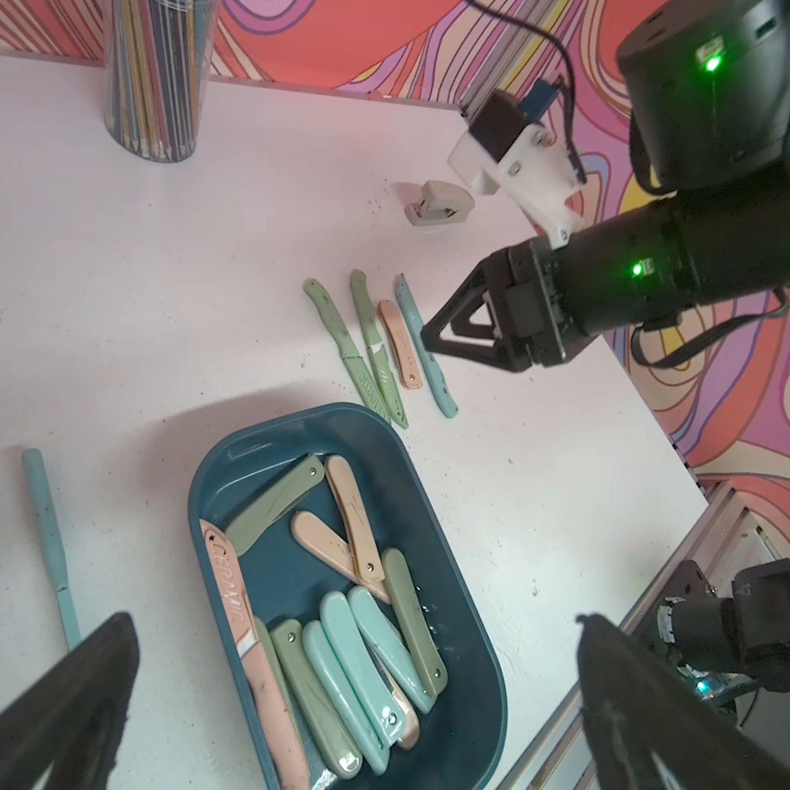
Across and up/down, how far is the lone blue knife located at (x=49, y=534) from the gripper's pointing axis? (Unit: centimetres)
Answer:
Left: 17.9 cm; down: 10.1 cm
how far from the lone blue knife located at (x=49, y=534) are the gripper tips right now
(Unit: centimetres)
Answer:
Approximately 24.5 cm
